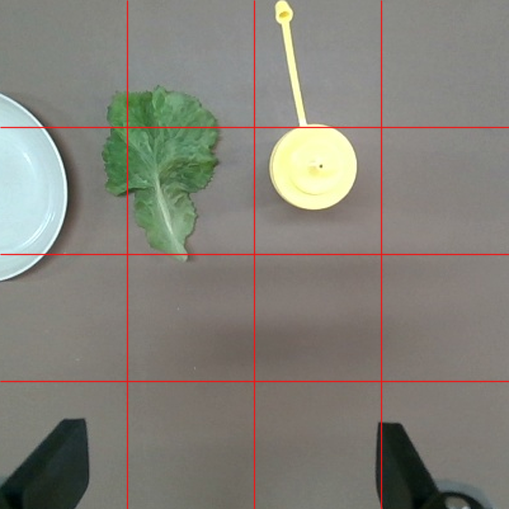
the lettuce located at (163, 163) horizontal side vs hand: Left.
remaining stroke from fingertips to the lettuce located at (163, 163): 34.7 cm.
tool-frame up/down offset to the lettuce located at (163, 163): Up 11.4 cm.
